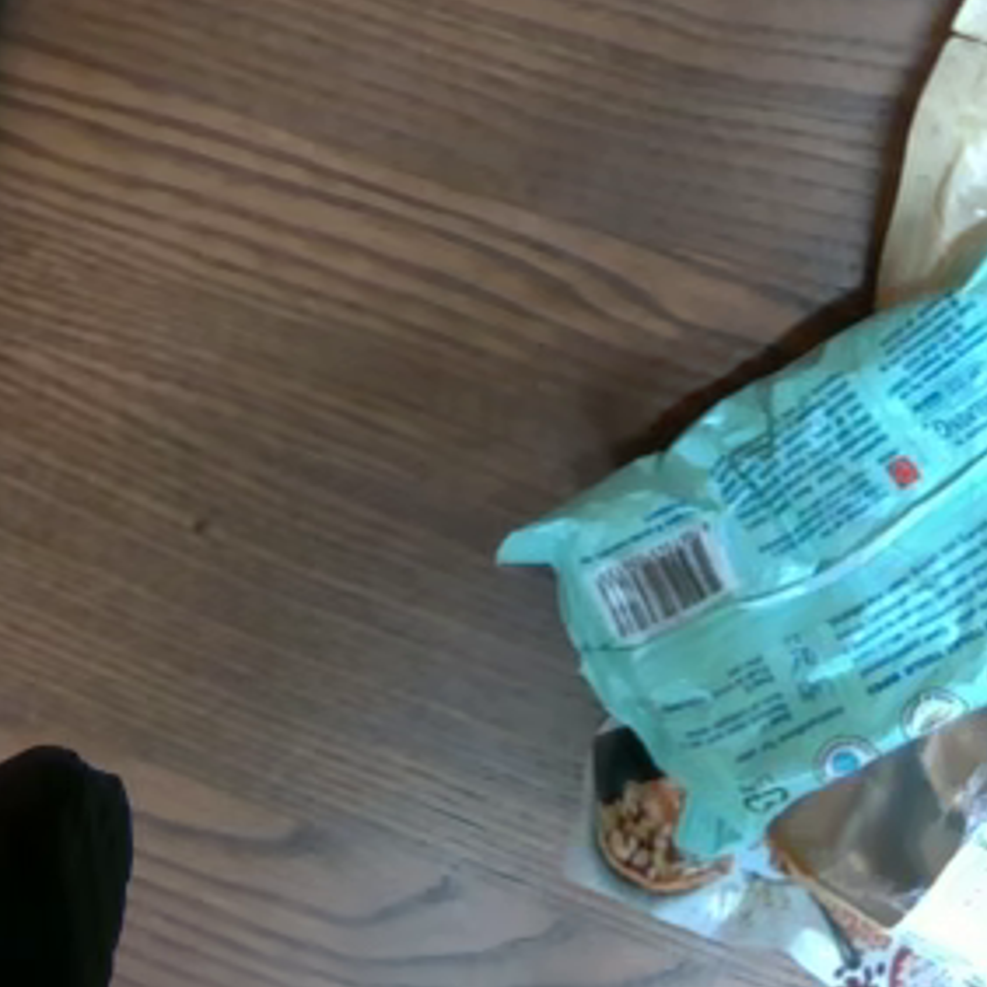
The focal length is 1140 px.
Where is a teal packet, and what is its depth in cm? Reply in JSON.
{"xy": [918, 516], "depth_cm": 21.4}
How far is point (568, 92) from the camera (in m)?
0.254
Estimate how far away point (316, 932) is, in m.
0.292
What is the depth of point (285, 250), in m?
0.266
